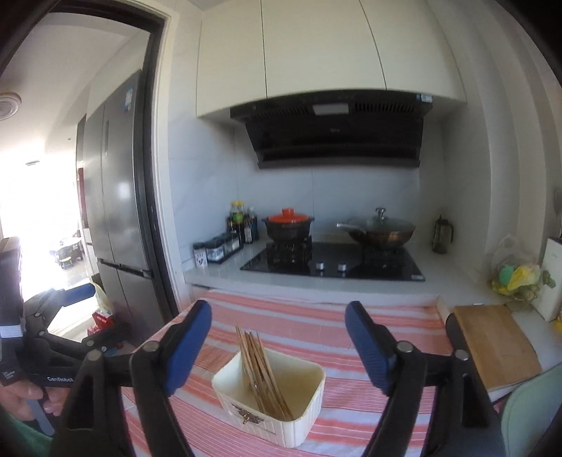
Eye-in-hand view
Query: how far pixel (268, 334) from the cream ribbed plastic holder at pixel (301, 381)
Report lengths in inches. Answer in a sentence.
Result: The distance separating pixel (268, 334) and the cream ribbed plastic holder at pixel (301, 381) is roughly 10.1 in.
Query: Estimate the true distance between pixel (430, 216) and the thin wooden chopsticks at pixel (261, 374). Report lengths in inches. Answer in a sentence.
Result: As the crow flies, pixel (430, 216) to the thin wooden chopsticks at pixel (261, 374) is 45.9 in.
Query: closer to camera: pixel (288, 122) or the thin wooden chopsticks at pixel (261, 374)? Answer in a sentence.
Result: Looking at pixel (288, 122) and the thin wooden chopsticks at pixel (261, 374), what sits nearer the lens is the thin wooden chopsticks at pixel (261, 374).
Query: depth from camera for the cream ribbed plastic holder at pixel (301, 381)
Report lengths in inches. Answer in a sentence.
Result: Along the camera's viewing axis, the cream ribbed plastic holder at pixel (301, 381) is 12.9 in out.
